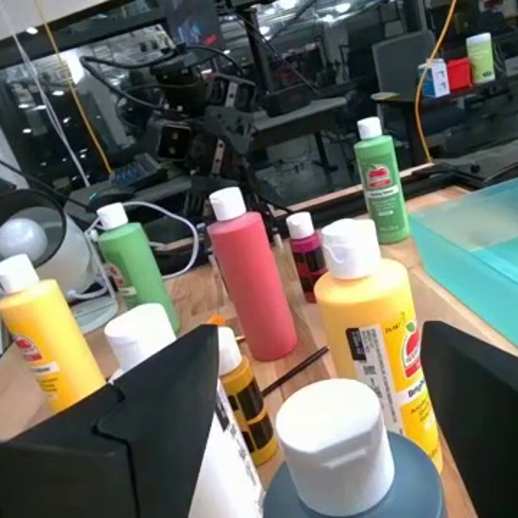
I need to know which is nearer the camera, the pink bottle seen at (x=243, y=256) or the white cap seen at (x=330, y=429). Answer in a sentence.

For the pink bottle seen at (x=243, y=256) versus the white cap seen at (x=330, y=429), closer to the camera is the white cap.

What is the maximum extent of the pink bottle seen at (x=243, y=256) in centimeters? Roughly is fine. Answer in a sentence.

End to end, the pink bottle seen at (x=243, y=256) spans about 16 centimeters.

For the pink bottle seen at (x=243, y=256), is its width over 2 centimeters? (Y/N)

Y.

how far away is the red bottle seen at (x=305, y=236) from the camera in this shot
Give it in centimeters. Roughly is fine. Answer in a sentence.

The range from the camera to the red bottle seen at (x=305, y=236) is 50 centimeters.

